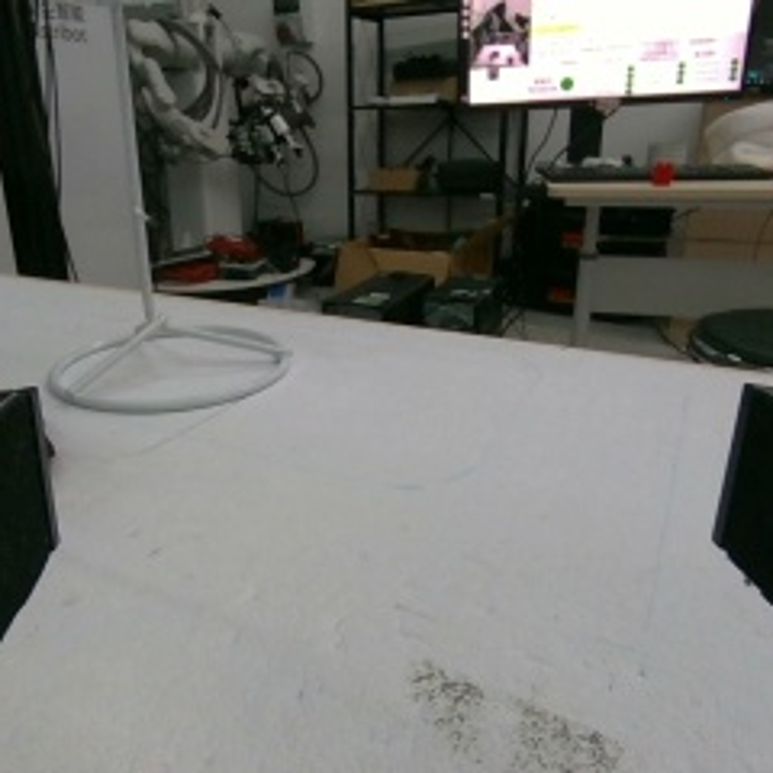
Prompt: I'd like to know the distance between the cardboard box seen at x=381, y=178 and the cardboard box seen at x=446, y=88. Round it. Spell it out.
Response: Eighteen inches.

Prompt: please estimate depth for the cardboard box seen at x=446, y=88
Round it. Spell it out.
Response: One hundred thirteen inches.

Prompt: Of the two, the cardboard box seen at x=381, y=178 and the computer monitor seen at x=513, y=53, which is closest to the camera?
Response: The computer monitor.

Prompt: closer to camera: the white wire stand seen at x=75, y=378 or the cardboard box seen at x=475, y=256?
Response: The white wire stand.

